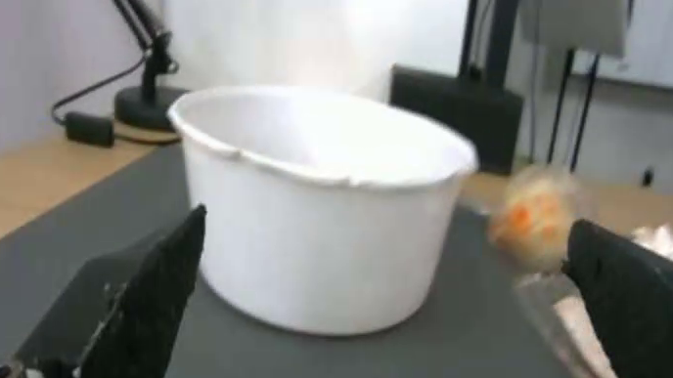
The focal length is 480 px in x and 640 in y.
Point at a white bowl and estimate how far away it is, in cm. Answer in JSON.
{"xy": [328, 191], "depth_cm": 26.8}
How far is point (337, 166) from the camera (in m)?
0.463
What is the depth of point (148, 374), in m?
0.097
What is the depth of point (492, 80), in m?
0.930
